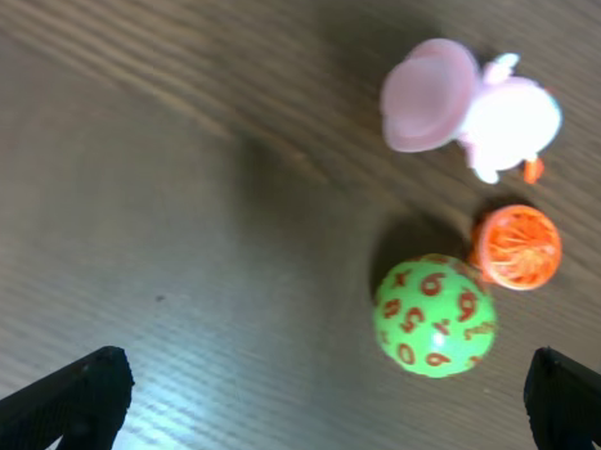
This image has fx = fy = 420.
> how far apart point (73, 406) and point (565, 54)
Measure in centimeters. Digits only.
34.8
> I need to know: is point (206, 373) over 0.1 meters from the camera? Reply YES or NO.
YES.
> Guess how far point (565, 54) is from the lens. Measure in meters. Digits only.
0.287
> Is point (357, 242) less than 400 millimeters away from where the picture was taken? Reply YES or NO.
YES.
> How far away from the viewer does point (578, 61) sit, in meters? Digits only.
0.288
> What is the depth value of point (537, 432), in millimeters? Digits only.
85
